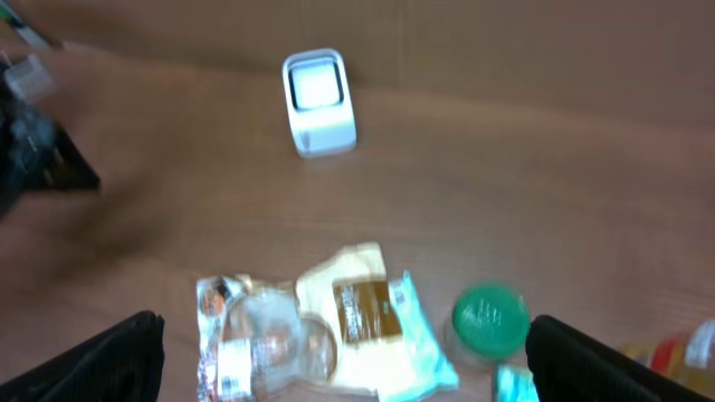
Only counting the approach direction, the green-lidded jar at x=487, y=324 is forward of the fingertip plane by 0.175 meters.
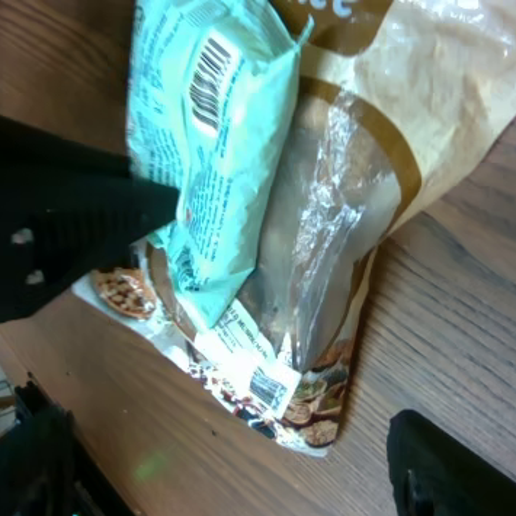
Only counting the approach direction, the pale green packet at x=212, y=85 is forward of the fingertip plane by 0.075 meters.
